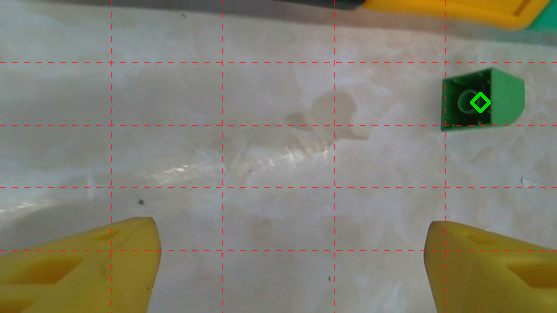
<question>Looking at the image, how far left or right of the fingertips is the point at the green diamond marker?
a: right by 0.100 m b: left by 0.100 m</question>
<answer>a</answer>
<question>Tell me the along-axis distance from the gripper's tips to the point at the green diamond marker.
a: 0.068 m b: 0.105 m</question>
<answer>b</answer>
